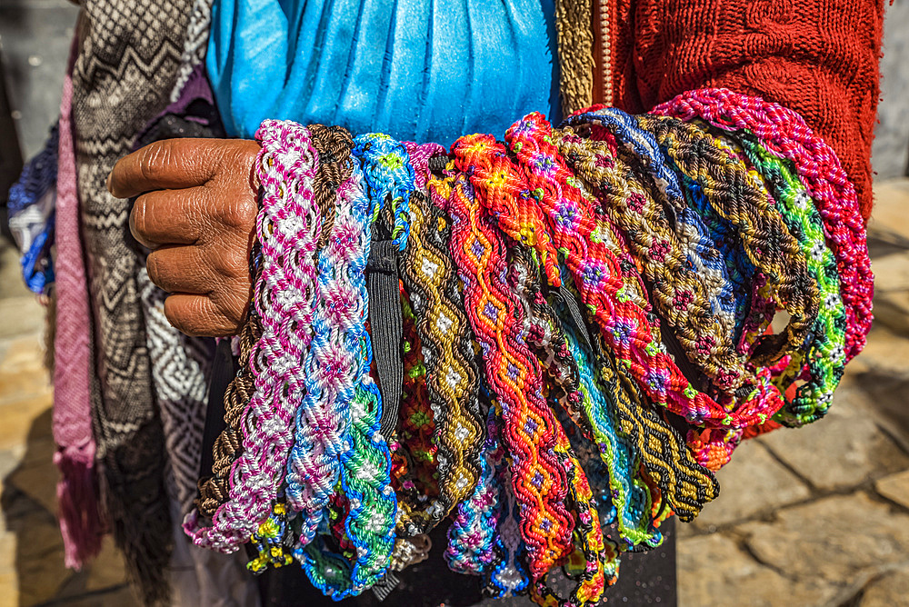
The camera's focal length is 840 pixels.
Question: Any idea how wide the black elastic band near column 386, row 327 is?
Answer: Close to 0.6 inches.

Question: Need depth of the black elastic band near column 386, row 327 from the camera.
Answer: It's roughly 15.1 inches from the lens.

